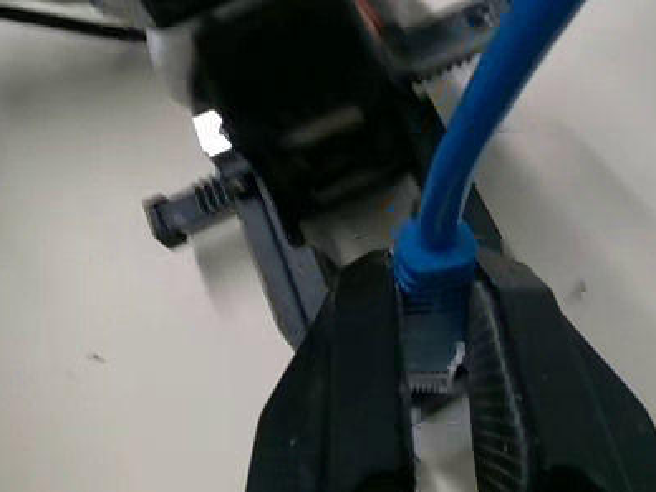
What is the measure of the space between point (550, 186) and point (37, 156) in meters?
0.172

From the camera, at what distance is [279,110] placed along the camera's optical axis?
0.408 feet

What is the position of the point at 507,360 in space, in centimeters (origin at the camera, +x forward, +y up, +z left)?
(6.9, -1.2, -1.9)

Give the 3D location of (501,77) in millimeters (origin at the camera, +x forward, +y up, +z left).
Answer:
(59, 16, -16)

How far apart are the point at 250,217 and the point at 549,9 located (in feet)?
0.317

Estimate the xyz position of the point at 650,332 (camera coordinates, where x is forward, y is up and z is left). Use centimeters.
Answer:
(14.8, -2.0, -7.4)

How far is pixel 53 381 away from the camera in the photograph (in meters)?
0.187

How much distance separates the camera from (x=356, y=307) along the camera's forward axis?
0.076 m

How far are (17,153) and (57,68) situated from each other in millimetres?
38

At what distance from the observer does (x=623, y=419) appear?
2.50 inches

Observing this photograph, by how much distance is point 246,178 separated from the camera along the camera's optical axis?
5.61 inches

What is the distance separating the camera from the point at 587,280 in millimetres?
159

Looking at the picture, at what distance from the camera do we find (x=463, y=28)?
14.9 centimetres

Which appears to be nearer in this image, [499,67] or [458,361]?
[499,67]

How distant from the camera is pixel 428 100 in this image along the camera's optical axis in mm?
144

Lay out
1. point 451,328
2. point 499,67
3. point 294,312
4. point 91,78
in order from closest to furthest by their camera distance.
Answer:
point 499,67
point 451,328
point 294,312
point 91,78

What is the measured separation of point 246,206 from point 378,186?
1.16 inches

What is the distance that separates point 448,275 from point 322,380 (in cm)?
2.2

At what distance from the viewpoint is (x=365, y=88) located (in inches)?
4.94

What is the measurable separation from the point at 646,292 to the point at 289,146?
3.67 inches

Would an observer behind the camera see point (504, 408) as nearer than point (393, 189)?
Yes

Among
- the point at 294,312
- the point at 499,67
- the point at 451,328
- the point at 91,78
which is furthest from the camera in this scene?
the point at 91,78

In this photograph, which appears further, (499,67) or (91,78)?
(91,78)
